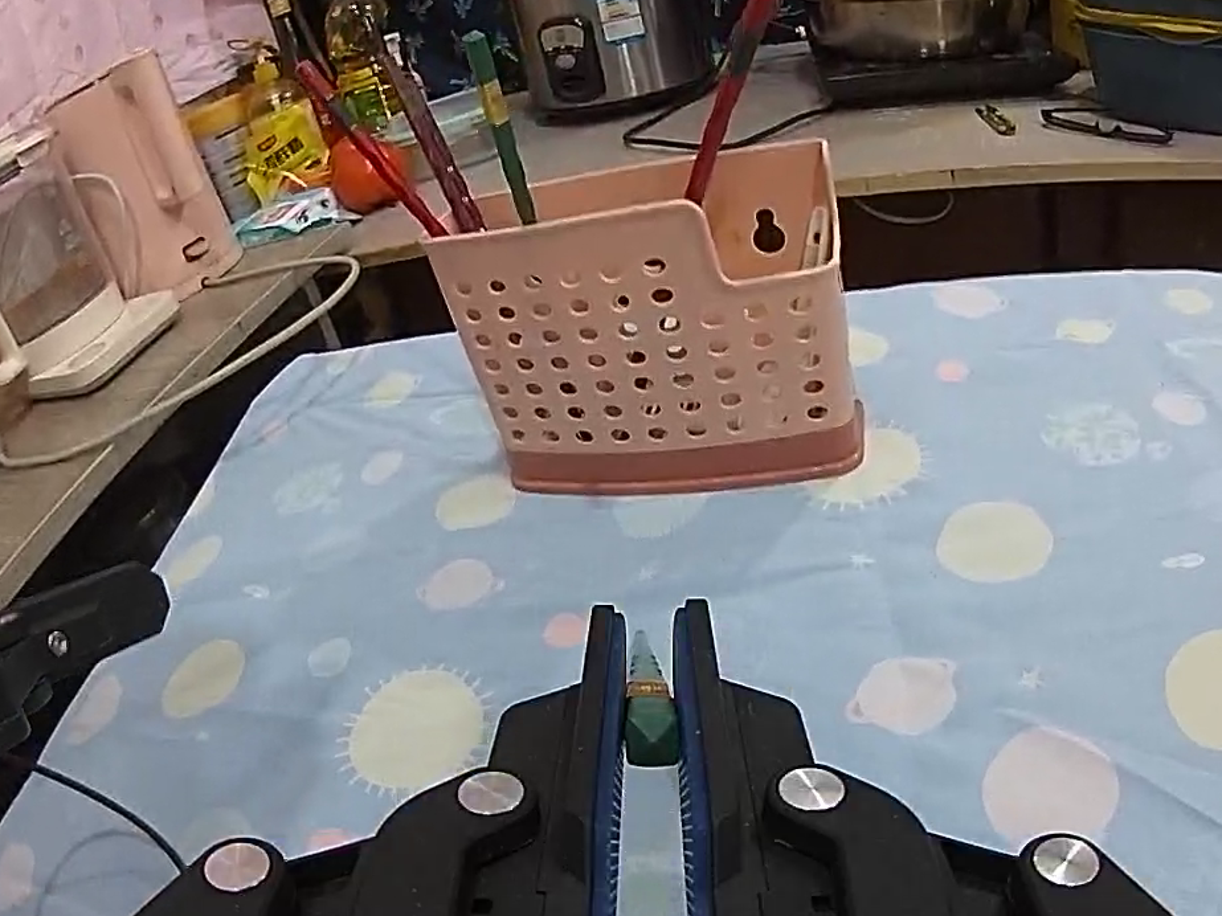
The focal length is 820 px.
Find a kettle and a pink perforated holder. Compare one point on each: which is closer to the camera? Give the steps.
Kettle: pixel (27, 281), depth ~ 54.0 cm
Pink perforated holder: pixel (649, 360), depth ~ 36.5 cm
Depths: 36.5 < 54.0
Answer: pink perforated holder
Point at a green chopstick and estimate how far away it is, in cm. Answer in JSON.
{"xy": [649, 707], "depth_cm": 11.2}
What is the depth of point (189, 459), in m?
0.694
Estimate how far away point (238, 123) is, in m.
0.885
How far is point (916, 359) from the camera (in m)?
0.446
